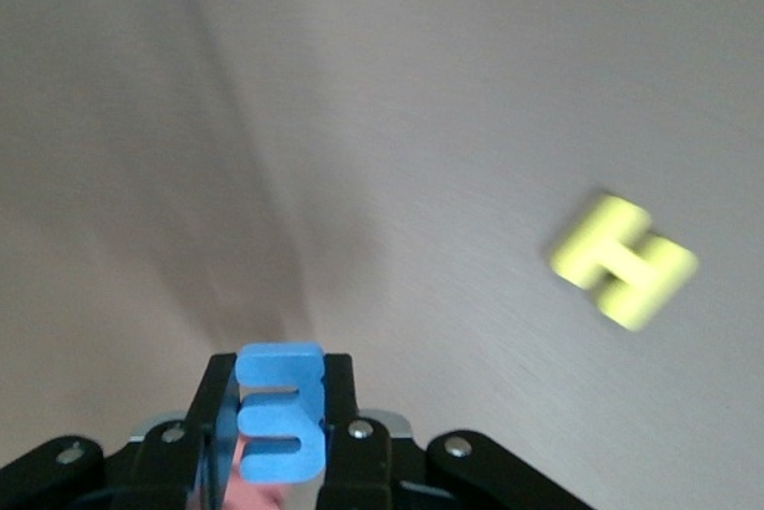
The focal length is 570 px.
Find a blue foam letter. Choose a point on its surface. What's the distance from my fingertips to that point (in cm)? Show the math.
Where the fingertips would meet: pixel (280, 382), depth ≈ 16.4 cm
Blue foam letter: pixel (281, 410), depth ≈ 14.0 cm
Ahead = object depth − fingertip depth = 14.0 − 16.4 = -2.4 cm
Right of the fingertips ≈ 0.2 cm
Down from the fingertips ≈ -0.2 cm
Total distance = √(ahead² + right² + down²) = √((-2.4)² + 0.2² + (-0.2)²) = 2.4 cm
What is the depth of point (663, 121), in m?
0.18
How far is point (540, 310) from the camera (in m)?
0.19
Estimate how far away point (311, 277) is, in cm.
19.1
